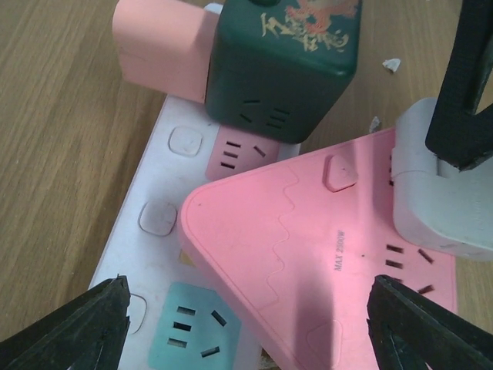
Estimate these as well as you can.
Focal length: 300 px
Prompt: If you were moving the pink block at pixel (163, 38) instead, would you move it left or right, as the camera sees it, to put it dead centre?
Response: Right.

Prompt: Would pulling the pink block at pixel (163, 38) to the left bring it closer to the centre of the photo?
Response: No.

Prompt: Would 'it's to the right of the dark green cube adapter at pixel (285, 54)' be a correct hint for locating the long white power strip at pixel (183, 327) in this photo?
Response: No.

Prompt: Putting the long white power strip into the spot the dark green cube adapter at pixel (285, 54) currently occupies means moving it which way in the image, right or left?
Response: Right.

